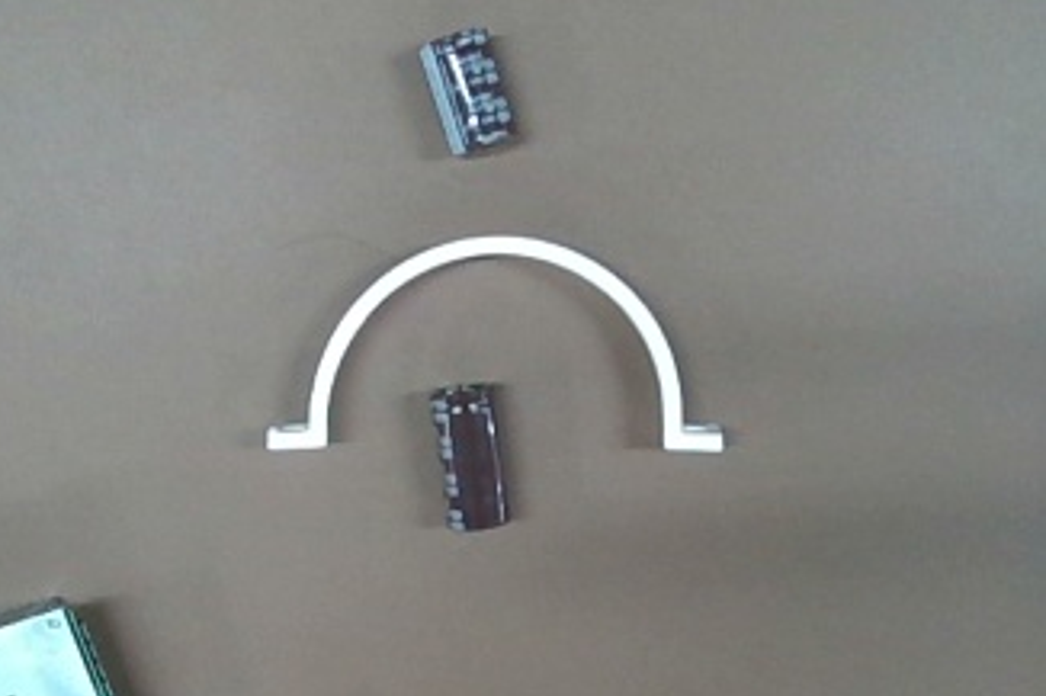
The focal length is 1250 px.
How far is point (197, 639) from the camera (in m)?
0.577
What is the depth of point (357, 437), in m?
0.562
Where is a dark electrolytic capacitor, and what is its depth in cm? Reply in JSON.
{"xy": [466, 428], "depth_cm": 53.7}
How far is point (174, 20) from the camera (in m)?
0.529
